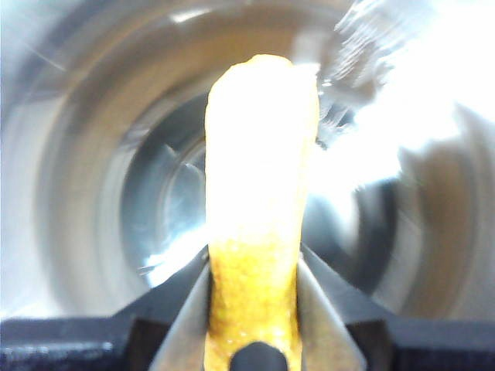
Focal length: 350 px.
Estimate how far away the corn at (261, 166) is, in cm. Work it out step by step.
Physical span ≈ 8.9 cm
Edges: (260, 341), (262, 55)
Apparent span = √((262 - 260)² + (341 - 55)²) = 286 px
Distance from the camera = focal length · physical span / apparent span = 350 · 8.9 / 286 = 10.9 cm
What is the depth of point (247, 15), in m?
0.205
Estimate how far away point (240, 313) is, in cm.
10.8
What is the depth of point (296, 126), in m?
0.103
